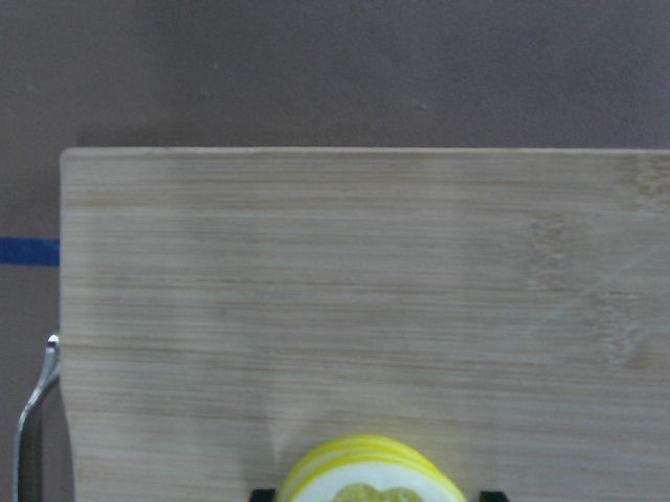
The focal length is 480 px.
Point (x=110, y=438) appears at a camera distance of 16.8 centimeters.
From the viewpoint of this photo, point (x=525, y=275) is 15.3 centimeters away.
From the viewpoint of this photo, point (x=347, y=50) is 16.9 centimeters away.
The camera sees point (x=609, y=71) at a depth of 16.0 centimeters.
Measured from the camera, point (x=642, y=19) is 15.6 centimeters away.
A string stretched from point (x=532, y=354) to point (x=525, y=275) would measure 2.5 centimeters.
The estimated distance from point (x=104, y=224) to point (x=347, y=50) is 10.3 centimeters.
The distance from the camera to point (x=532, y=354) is 15.5 centimeters.
